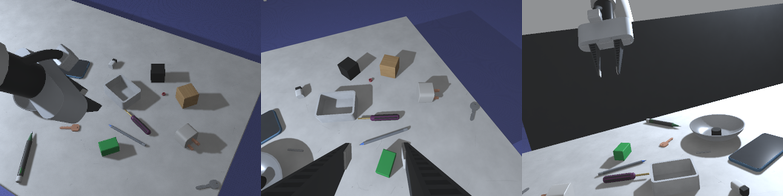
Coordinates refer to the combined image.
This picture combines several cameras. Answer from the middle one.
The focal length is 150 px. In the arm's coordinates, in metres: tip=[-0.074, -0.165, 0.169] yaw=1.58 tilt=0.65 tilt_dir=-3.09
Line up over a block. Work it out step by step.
Block: pixel (385, 163)
Spot straight below the gripper: (387, 173)
Offset right in the image ≈ -0.003 m
Offset up in the image ≈ 0.018 m
Image right, in the arm's axes = (cos(yaw), sin(yaw)) = (cos(1.58), sin(1.58)) = (-0.009, 1.000)
Image up, in the arm's axes = (-sin(yaw), cos(yaw)) = (-1.000, -0.009)
Move = offset right · image right + offset up · image up = -0.003 · (-0.009, 1.000) + 0.018 · (-1.000, -0.009) = (-0.018, -0.003) m
Goal = tip + move = (-0.074, -0.165) + (-0.018, -0.003) = (-0.092, -0.168) m
Length of the move = √((-0.018)² + (-0.003)²) = 0.018 m
Already lined up (within 0.02 m)? 0.018 < 0.02, so yes
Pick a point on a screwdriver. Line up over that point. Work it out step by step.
Screwdriver: pixel (382, 117)
Spot straight below the gripper: (387, 173)
Offset right in the image ≈ -0.012 m
Offset up in the image ≈ 0.122 m
Image right, in the arm's axes = (cos(yaw), sin(yaw)) = (cos(1.58), sin(1.58)) = (-0.009, 1.000)
Image up, in the arm's axes = (-sin(yaw), cos(yaw)) = (-1.000, -0.009)
Move = offset right · image right + offset up · image up = -0.012 · (-0.009, 1.000) + 0.122 · (-1.000, -0.009) = (-0.122, -0.013) m
Goal = tip + move = (-0.074, -0.165) + (-0.122, -0.013) = (-0.196, -0.178) m
Length of the move = √((-0.122)² + (-0.013)²) = 0.123 m
Already lined up (within 0.02 m)? 0.123 ≥ 0.02, so no
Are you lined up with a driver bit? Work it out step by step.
Driver bit: pixel (295, 149)
Spot straight below the gripper: (387, 173)
Offset right in the image ≈ -0.205 m
Offset up in the image ≈ 0.052 m
Image right, in the arm's axes = (cos(yaw), sin(yaw)) = (cos(1.58), sin(1.58)) = (-0.009, 1.000)
Image up, in the arm's axes = (-sin(yaw), cos(yaw)) = (-1.000, -0.009)
Move = offset right · image right + offset up · image up = -0.205 · (-0.009, 1.000) + 0.052 · (-1.000, -0.009) = (-0.050, -0.205) m
Goal = tip + move = (-0.074, -0.165) + (-0.050, -0.205) = (-0.124, -0.370) m
Length of the move = √((-0.050)² + (-0.205)²) = 0.211 m
Lined up (within 0.02 m)? 0.211 ≥ 0.02, so no
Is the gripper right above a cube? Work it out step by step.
Cube: pixel (389, 66)
Spot straight below the gripper: (387, 173)
Offset right in the image ≈ 0.007 m
Offset up in the image ≈ 0.257 m
Image right, in the arm's axes = (cos(yaw), sin(yaw)) = (cos(1.58), sin(1.58)) = (-0.009, 1.000)
Image up, in the arm's axes = (-sin(yaw), cos(yaw)) = (-1.000, -0.009)
Move = offset right · image right + offset up · image up = 0.007 · (-0.009, 1.000) + 0.257 · (-1.000, -0.009) = (-0.257, 0.005) m
Goal = tip + move = (-0.074, -0.165) + (-0.257, 0.005) = (-0.331, -0.160) m
Length of the move = √((-0.257)² + 0.005²) = 0.257 m
Lined up (within 0.02 m)? 0.257 ≥ 0.02, so no
